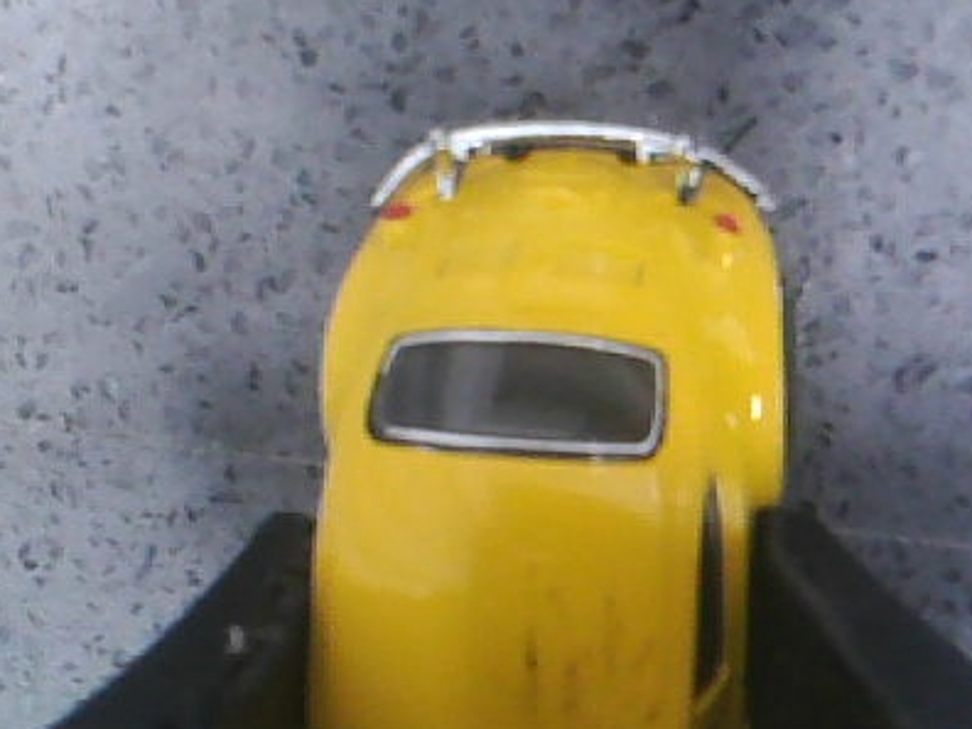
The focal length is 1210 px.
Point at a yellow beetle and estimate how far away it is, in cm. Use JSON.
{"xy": [555, 401], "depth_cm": 9.7}
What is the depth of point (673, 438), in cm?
9.7
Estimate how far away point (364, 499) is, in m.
0.097
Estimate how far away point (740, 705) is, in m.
0.105
